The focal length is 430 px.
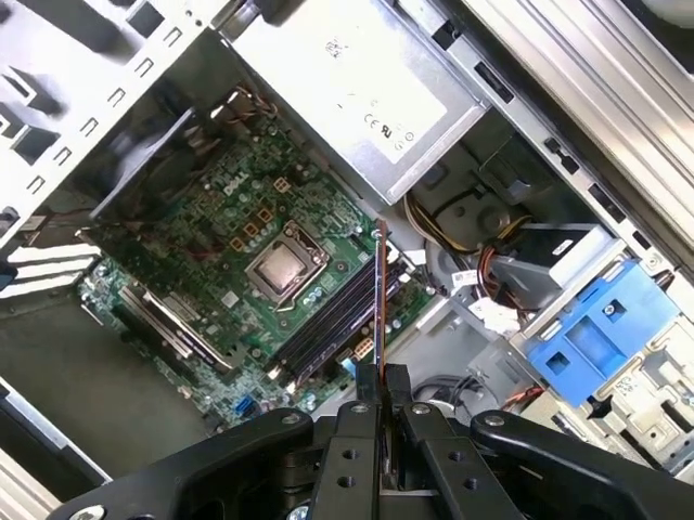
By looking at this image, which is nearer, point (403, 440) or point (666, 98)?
point (403, 440)

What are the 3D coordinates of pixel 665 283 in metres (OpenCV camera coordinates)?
(0.180, 0.011, 0.241)

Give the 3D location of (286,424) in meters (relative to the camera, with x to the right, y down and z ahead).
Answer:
(-0.015, 0.040, 0.108)

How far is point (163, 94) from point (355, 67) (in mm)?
113

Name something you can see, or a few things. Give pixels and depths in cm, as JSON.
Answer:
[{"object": "green board", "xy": [218, 217], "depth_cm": 39.2}, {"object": "square silver chip", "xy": [284, 265], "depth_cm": 39.1}, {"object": "chunky blue clip", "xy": [591, 337], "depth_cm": 24.8}]

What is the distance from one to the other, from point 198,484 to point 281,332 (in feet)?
1.047

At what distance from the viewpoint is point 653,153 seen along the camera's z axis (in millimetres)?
389

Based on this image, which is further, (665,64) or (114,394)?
(665,64)

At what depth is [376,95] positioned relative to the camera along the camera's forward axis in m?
0.242

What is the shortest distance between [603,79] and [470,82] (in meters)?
0.230

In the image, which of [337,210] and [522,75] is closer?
[522,75]

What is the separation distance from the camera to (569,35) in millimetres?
381

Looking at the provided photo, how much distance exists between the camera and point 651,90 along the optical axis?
38.3cm

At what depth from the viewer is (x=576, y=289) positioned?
245 millimetres

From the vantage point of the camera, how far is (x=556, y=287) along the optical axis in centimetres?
25.8

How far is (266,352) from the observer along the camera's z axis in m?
0.404

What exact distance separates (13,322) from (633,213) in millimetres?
430

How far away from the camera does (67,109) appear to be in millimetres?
388
